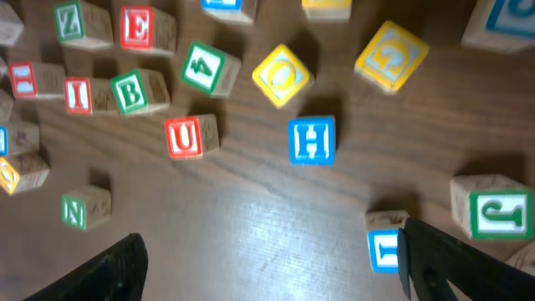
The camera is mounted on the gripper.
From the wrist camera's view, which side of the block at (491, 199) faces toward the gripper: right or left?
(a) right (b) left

b

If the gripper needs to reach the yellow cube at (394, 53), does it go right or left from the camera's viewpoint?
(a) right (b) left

a

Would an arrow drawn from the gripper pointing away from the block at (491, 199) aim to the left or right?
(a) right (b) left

b

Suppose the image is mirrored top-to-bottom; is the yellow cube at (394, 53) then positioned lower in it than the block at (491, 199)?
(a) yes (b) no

a

